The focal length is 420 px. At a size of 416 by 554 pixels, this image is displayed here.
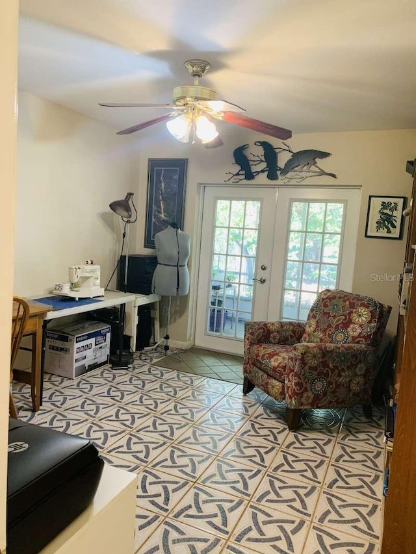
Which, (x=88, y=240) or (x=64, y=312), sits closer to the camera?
(x=64, y=312)

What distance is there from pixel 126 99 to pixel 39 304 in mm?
1757

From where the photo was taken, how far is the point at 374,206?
381 centimetres

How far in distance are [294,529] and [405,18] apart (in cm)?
241

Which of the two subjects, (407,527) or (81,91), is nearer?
(407,527)

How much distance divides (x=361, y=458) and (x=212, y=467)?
0.98 meters

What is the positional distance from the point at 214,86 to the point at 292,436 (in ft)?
8.26

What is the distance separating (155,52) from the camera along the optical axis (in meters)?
2.42

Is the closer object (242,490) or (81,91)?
(242,490)

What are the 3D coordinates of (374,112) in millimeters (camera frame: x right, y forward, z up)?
(1295, 3254, 1283)

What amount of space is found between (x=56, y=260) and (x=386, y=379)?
3120 mm

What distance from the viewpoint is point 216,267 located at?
4.72 meters

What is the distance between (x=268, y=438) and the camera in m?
2.88

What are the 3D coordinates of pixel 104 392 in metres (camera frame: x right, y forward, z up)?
(-0.85, 3.45, -0.95)

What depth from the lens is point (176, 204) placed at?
4.68 metres

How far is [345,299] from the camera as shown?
11.2 feet

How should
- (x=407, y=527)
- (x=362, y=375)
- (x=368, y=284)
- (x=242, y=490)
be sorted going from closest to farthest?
(x=407, y=527)
(x=242, y=490)
(x=362, y=375)
(x=368, y=284)

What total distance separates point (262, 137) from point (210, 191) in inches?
32.3

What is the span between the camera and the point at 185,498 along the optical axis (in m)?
2.17

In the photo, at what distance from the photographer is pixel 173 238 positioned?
430 centimetres

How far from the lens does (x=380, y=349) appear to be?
152 inches

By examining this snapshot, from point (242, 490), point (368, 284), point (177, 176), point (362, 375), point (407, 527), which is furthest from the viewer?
point (177, 176)

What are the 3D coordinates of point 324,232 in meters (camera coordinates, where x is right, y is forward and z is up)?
(1.15, 4.14, 0.44)
